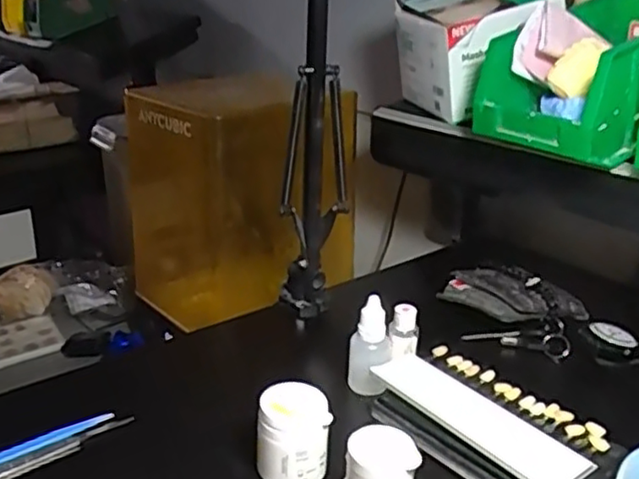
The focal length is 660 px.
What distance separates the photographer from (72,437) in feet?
1.470

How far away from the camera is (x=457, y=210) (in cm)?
82.4

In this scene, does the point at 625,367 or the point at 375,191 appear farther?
the point at 375,191

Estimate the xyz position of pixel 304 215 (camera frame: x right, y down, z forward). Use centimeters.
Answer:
(-1.4, -2.2, 60.1)

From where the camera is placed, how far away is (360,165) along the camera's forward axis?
3.080 ft

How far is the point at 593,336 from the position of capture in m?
0.572

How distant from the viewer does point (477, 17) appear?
1.828 feet

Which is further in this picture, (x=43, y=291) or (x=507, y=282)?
(x=43, y=291)

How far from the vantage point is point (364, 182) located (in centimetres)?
96.1

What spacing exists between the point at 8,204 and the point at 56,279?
21.1 centimetres

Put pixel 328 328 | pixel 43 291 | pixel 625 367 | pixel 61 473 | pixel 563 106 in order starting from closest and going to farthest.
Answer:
pixel 61 473 < pixel 563 106 < pixel 625 367 < pixel 328 328 < pixel 43 291

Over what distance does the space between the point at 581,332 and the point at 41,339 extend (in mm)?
707

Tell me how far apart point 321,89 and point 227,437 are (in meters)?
0.288

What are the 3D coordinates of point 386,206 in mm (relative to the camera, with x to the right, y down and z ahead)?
(98, -49, 991)

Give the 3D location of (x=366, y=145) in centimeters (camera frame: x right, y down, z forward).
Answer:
(6.4, -13.0, 92.3)

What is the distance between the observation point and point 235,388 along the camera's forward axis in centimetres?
51.1

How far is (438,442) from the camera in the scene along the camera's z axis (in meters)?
0.454

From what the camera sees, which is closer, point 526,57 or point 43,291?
point 526,57

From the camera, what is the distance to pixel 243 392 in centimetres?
51.2

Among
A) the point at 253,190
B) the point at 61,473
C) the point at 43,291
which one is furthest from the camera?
the point at 43,291

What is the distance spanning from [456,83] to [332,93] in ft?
0.367

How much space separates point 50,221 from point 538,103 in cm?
91.2

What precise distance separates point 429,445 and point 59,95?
3.109 ft
